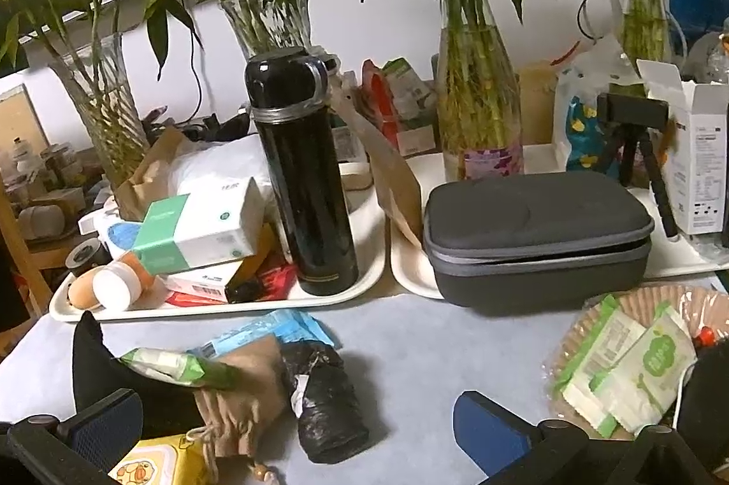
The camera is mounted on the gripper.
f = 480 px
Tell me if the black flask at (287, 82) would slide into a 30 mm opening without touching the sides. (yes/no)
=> no
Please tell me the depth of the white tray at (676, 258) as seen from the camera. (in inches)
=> I'd say 15.0 in.
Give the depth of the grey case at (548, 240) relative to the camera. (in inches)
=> It's 13.5 in away.
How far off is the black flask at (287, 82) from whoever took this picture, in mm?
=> Approximately 356 mm.
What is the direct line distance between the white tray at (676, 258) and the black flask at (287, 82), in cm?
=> Roughly 42.0 cm.
